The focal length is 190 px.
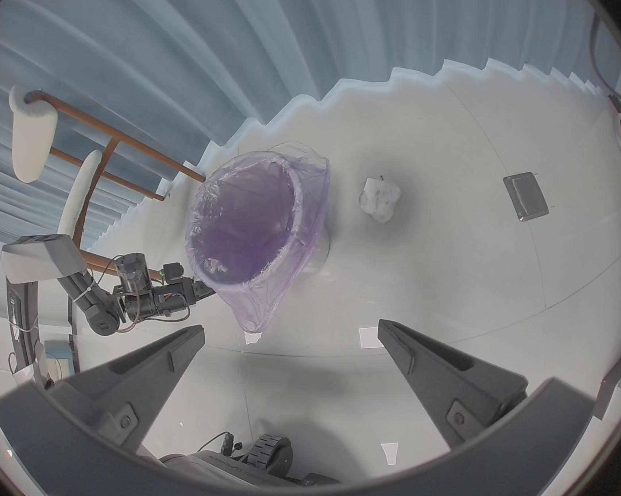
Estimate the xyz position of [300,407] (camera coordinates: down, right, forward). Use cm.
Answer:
(39.9, -1.7, 39.0)

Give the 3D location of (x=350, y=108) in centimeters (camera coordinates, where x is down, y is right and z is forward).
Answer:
(-44.6, 13.7, 51.0)

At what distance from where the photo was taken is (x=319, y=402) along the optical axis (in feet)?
1.243

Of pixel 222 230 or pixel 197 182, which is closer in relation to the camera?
pixel 222 230

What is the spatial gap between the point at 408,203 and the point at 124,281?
1.942 feet

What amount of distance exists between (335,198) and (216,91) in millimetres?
551

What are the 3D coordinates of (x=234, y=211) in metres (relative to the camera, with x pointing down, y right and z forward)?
(-0.069, -0.145, 0.340)

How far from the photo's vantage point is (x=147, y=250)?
75.2 cm

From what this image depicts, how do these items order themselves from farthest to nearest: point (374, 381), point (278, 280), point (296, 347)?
point (296, 347), point (374, 381), point (278, 280)

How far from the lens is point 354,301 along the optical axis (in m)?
0.406

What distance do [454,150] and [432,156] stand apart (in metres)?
0.068

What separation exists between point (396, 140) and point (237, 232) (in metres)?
0.468

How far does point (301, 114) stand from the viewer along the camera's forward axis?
22.50 inches

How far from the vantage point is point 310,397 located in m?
0.389

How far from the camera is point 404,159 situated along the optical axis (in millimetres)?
427

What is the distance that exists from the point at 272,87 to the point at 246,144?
23.2 centimetres

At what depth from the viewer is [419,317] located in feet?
1.156

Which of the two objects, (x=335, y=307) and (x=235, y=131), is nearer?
(x=335, y=307)

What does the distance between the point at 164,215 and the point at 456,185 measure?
3.670 ft

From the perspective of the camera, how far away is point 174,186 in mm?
763

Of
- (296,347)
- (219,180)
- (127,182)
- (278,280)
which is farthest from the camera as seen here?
(127,182)

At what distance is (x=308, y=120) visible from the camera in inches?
21.83

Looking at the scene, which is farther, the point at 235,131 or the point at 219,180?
the point at 235,131
